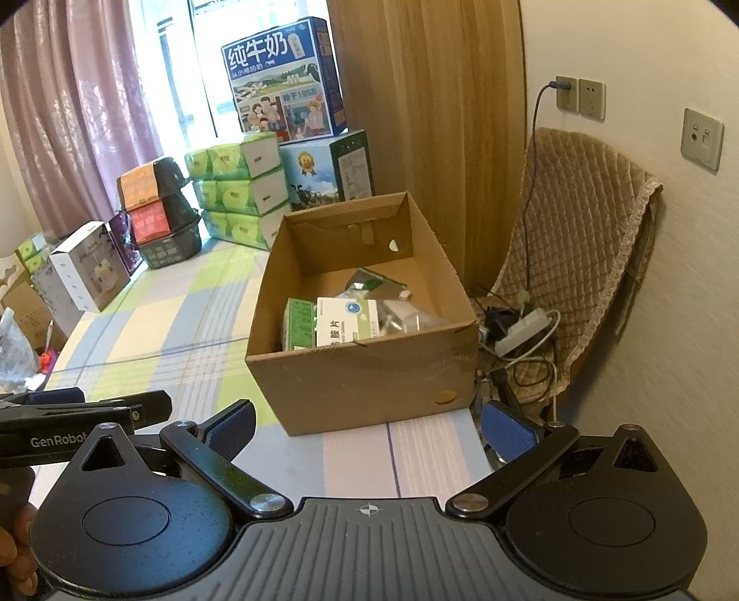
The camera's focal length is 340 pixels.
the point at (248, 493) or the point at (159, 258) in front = point at (248, 493)
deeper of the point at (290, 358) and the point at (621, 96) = point at (621, 96)
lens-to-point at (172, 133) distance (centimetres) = 141.7
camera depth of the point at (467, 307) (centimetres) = 30.9
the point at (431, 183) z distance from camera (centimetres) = 86.9
